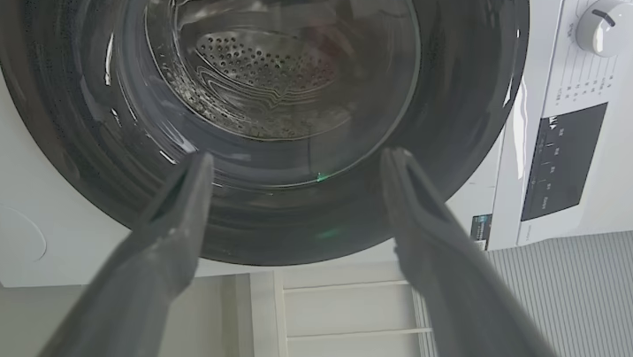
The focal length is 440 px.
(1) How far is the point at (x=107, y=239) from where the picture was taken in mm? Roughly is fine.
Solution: around 588 millimeters
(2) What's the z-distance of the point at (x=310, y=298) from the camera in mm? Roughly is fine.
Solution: around 2158 millimeters
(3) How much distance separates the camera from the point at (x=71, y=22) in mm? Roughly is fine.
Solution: around 390 millimeters
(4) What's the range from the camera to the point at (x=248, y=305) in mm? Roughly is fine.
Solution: around 2190 millimeters
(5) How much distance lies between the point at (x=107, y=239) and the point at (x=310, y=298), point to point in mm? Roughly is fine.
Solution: around 1663 millimeters
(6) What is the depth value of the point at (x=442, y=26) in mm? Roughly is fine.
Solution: around 402 millimeters
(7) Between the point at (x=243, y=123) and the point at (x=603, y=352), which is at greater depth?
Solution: the point at (x=603, y=352)
